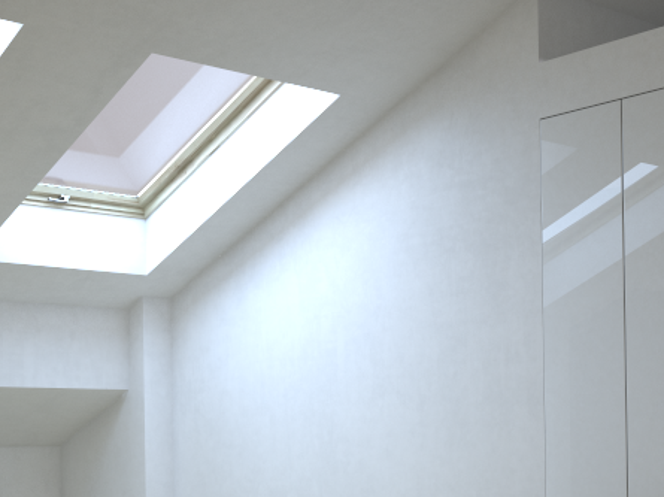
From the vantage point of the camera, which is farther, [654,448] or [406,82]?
[406,82]

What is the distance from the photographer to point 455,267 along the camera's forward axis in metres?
6.30

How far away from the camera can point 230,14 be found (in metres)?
5.72

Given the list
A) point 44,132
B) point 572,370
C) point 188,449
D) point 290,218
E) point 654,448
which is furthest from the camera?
point 188,449

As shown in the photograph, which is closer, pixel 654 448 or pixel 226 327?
pixel 654 448

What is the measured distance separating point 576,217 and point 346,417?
1.73m

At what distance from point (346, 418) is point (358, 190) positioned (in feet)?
3.83

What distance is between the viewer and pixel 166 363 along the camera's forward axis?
7964 mm

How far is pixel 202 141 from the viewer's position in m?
7.26

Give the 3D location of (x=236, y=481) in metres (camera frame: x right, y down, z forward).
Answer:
(-0.54, 1.31, 7.43)

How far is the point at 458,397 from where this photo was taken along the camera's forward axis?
6.20 m

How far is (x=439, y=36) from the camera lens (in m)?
6.26

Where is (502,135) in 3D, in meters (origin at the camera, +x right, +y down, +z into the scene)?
(0.78, -0.51, 6.16)

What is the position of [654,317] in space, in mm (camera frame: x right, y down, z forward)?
(1323, 279, 5403)

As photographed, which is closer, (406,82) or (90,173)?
(406,82)

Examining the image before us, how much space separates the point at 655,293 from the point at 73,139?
273 cm

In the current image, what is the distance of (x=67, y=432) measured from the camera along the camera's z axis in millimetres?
8351

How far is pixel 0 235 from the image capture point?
7.15m

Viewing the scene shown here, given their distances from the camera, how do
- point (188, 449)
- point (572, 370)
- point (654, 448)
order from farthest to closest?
point (188, 449) > point (572, 370) > point (654, 448)

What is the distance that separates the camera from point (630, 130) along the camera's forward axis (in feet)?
18.4

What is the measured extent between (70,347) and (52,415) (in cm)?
55

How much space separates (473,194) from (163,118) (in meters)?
1.76

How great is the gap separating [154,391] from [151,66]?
215 cm
